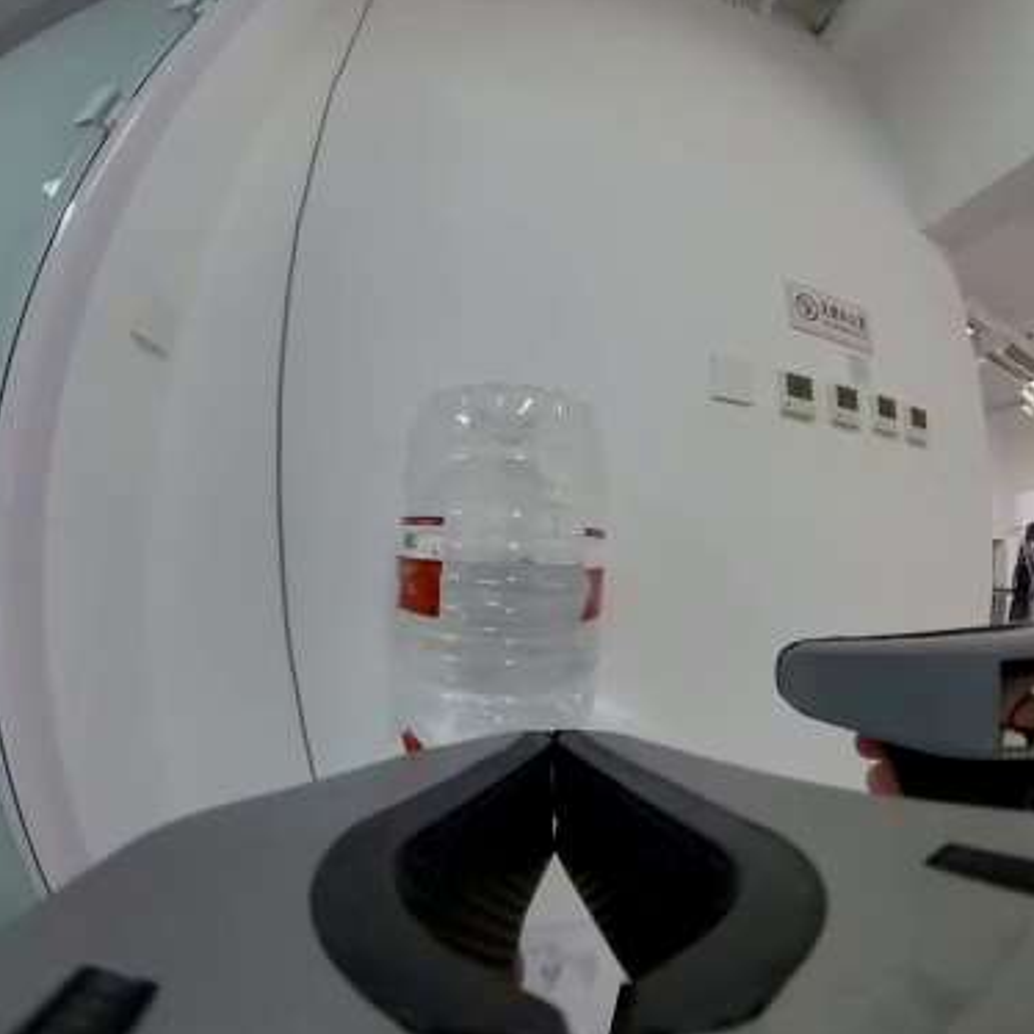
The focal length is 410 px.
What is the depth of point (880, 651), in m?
0.099
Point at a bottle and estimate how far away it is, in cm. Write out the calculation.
Pixel: (499, 573)
Edge pixels: (396, 563), (601, 571)
Apparent size = √((601 - 396)² + (571 - 563)²) = 205 px
Physical size ≈ 22.0 cm
Distance from the camera = focal length × physical size / apparent size = 410 × 22.0 / 205 = 44.0 cm
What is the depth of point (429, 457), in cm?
42.9
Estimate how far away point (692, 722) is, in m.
0.692
